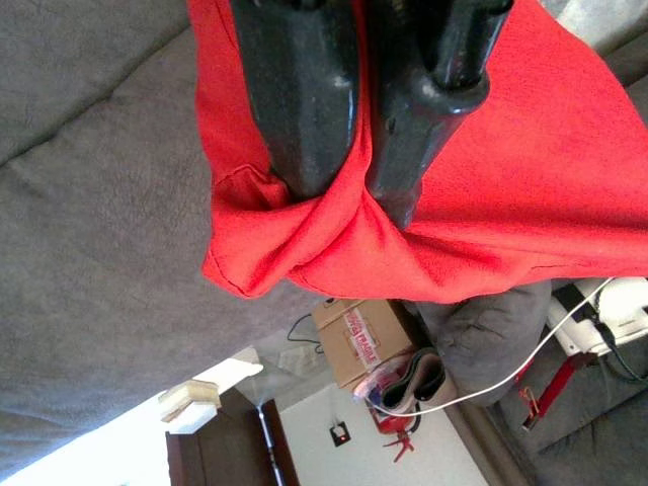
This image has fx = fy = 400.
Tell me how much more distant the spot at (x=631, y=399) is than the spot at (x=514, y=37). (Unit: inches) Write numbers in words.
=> Thirty-eight inches
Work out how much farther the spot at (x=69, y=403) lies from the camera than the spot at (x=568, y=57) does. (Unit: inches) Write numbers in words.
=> Ten inches
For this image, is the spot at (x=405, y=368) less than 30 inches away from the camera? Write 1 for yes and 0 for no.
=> 0
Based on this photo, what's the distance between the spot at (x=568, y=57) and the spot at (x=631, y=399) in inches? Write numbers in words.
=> Fifty-two inches
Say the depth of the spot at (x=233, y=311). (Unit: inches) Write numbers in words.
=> Fourteen inches
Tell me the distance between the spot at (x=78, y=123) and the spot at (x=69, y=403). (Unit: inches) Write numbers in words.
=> Eleven inches
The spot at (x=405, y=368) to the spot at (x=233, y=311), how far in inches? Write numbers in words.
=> Thirty inches
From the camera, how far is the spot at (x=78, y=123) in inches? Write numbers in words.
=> Twelve inches
